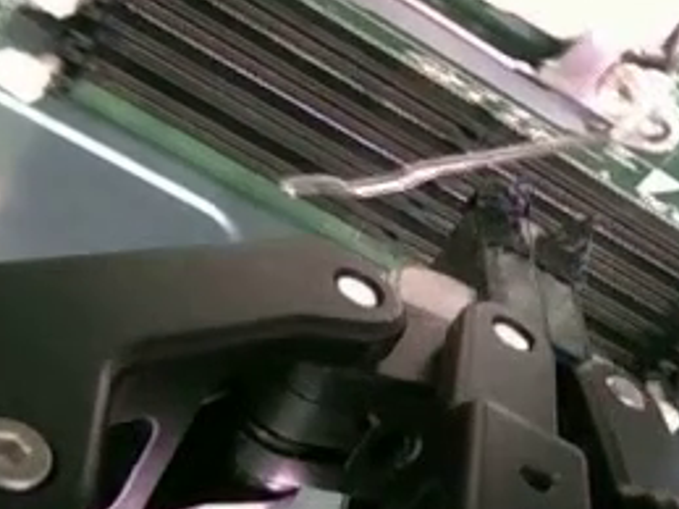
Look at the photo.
| farther from viewpoint the point at 494,48 vs the point at 45,379 | the point at 494,48 |
| the point at 562,428 camera distance | 117 millimeters |
| the point at 74,38 distance from viewpoint | 195 millimeters |
| depth of the point at 150,56 | 206 millimeters |
| the point at 517,379 camera depth | 110 millimeters |
| the point at 45,213 depth value | 200 millimeters |
